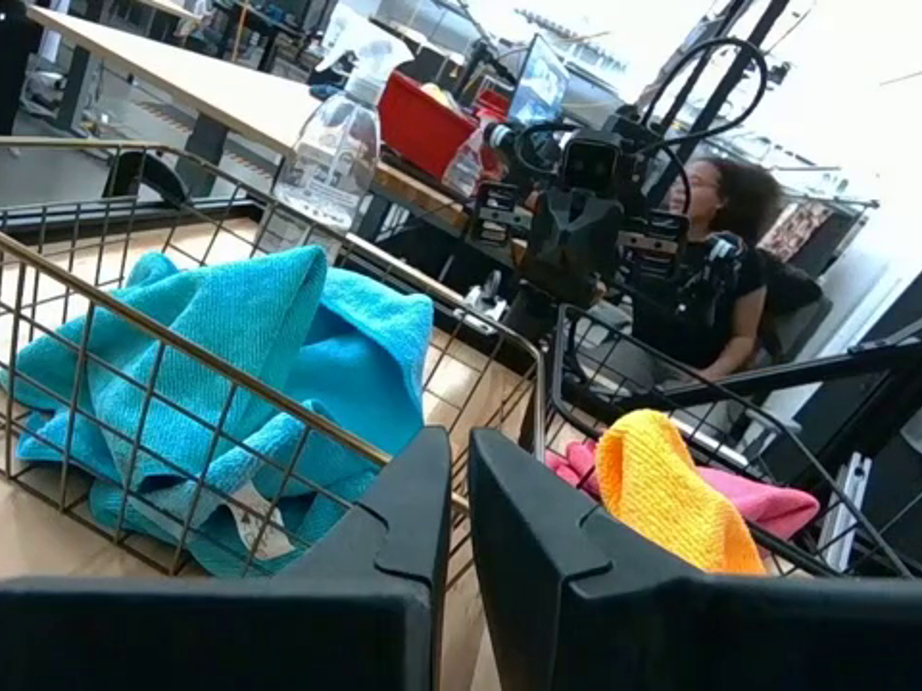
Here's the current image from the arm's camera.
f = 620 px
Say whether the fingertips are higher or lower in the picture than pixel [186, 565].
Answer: higher
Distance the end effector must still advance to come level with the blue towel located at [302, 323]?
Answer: 20.5 centimeters
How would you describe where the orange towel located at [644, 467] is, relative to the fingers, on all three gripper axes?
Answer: 7.3 centimeters to the right, 5.8 centimeters down and 9.7 centimeters forward
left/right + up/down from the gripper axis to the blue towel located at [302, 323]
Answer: 6.4 centimeters to the left and 3.8 centimeters down
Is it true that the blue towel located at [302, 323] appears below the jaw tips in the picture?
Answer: no
